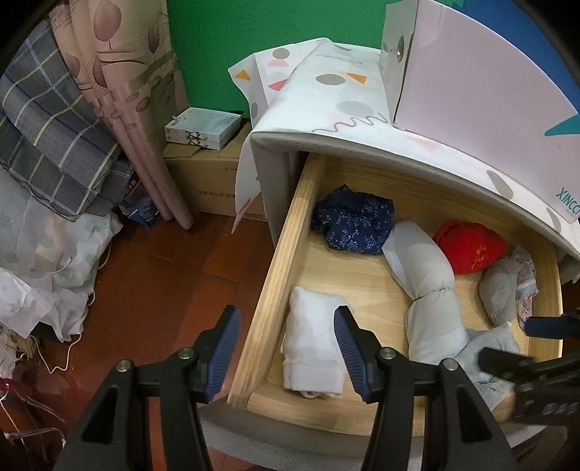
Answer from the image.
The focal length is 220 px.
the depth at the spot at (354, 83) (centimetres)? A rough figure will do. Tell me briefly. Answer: In camera coordinates, the spot at (354, 83) has a depth of 18 cm.
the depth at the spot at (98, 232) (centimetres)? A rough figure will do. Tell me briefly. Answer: In camera coordinates, the spot at (98, 232) has a depth of 53 cm.
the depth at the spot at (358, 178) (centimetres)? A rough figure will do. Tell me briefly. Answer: In camera coordinates, the spot at (358, 178) has a depth of 28 cm.
